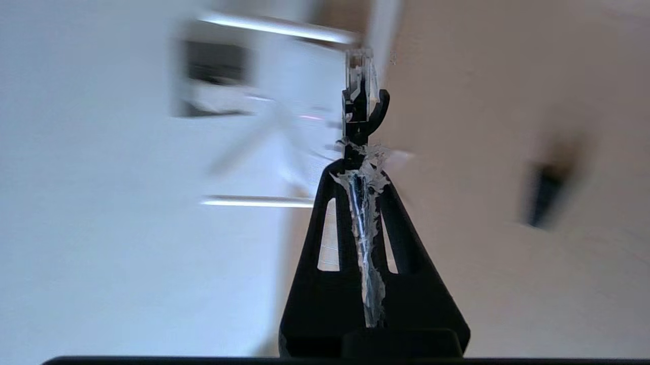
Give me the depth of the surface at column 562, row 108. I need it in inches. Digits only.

10.8

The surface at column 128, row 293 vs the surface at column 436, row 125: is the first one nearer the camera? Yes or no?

No

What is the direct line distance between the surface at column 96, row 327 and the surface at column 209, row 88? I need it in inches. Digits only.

15.0

